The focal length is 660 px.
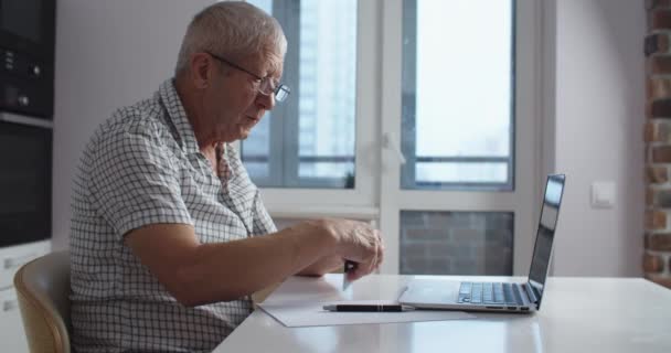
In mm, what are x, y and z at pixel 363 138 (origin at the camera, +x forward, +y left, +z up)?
(2646, -112, 152)

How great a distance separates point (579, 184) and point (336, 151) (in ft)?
3.06

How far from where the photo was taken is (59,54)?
2551mm

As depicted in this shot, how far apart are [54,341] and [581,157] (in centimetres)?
189

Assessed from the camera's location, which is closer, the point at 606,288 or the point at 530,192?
the point at 606,288

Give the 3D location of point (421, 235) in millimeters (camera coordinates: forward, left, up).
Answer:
(2625, -338, -233)

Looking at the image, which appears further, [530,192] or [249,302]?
[530,192]

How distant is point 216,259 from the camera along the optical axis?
1.03 m

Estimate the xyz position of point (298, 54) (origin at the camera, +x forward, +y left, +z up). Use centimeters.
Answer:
(269, 15, 49)

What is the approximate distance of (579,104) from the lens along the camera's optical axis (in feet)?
7.75

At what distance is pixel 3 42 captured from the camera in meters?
2.08

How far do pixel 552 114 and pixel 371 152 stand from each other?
70 cm

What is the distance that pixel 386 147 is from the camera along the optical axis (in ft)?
8.61

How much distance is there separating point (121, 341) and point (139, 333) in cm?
3

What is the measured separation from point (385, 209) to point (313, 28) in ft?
2.58

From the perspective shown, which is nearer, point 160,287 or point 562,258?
point 160,287

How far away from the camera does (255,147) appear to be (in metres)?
2.70

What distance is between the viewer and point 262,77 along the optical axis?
4.55 ft

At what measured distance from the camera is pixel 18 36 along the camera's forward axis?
85.8 inches

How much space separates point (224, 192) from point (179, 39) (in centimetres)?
128

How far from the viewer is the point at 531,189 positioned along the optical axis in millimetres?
2580
